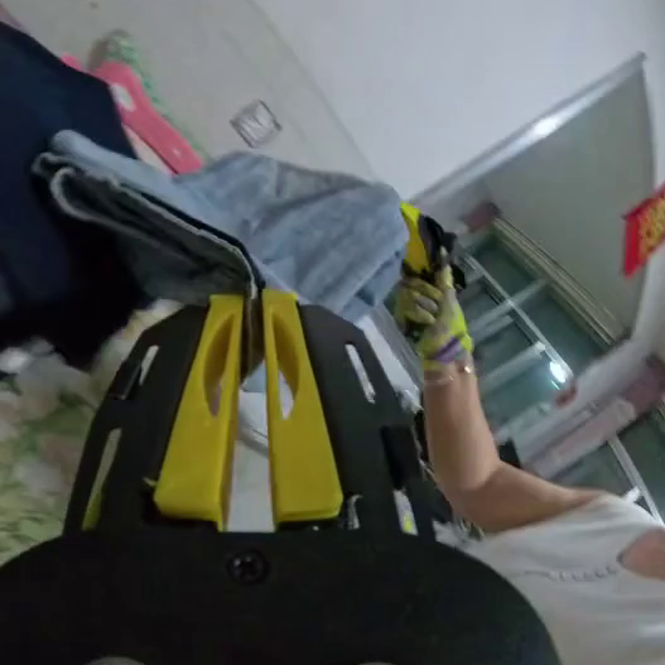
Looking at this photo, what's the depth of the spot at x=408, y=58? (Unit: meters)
0.767 m
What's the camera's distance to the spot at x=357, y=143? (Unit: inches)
35.5 in
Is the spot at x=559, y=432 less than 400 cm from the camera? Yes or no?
Yes
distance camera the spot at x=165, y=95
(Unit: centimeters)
67.7 cm
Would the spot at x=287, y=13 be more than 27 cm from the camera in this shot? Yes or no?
Yes
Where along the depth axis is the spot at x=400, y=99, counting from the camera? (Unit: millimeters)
843 mm
